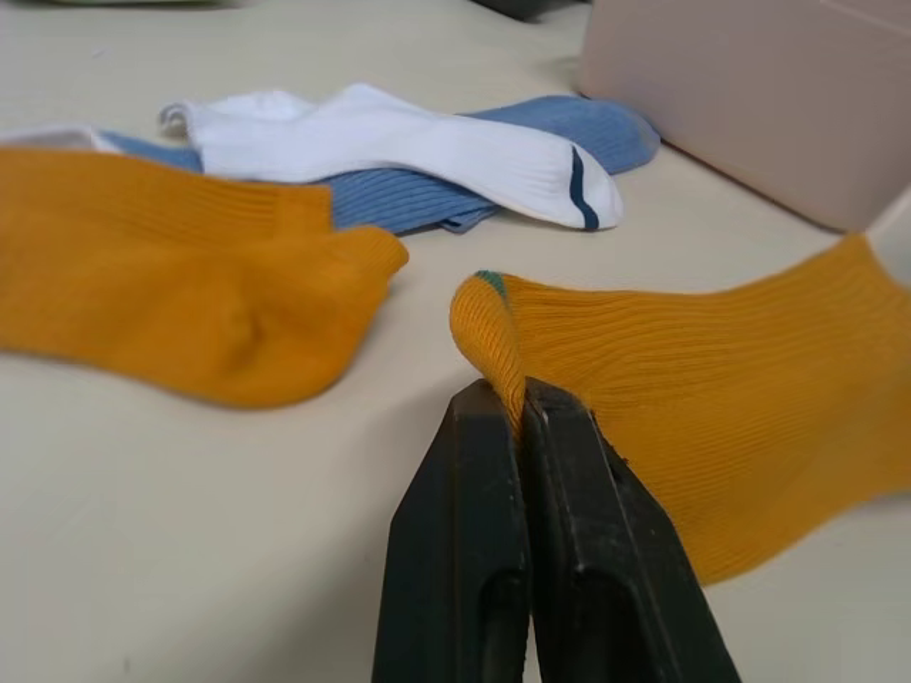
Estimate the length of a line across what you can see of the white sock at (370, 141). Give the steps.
Physical size ≈ 20.6 cm
Edges: (162, 112), (608, 175)
Size in pixels = sqrt((608 - 162)^2 + (175 - 112)^2) = 450 px
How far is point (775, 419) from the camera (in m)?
0.139
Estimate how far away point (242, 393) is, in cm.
15.3
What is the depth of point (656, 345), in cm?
12.9
